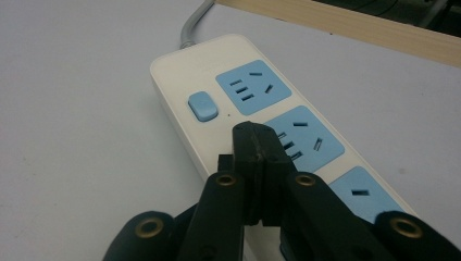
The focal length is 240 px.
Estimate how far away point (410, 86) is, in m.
0.185
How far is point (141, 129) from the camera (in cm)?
15.3
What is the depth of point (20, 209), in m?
0.123
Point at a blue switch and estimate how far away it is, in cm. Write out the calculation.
Pixel: (202, 106)
Endpoints: (192, 111), (212, 101)
Span in pixels = sqrt((212 - 192)^2 + (111 - 101)^2) = 22 px
Real span: about 1.2 cm
Distance from the camera = focal length * real span / span in pixels = 240 * 1.2 / 22 = 13.1 cm
